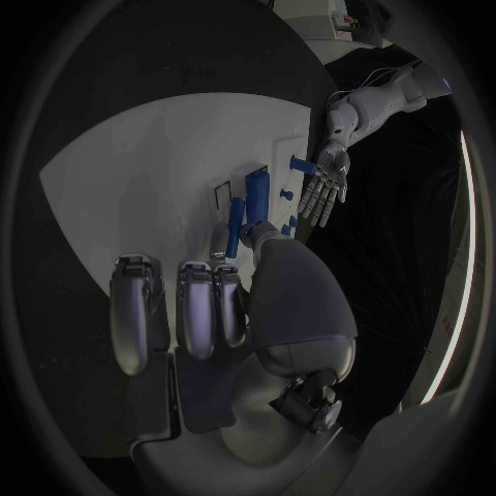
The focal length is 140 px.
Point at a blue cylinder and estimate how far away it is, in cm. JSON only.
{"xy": [257, 183], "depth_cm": 13.0}
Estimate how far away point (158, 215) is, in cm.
9.5
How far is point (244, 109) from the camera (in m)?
0.114
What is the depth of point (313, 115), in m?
0.240
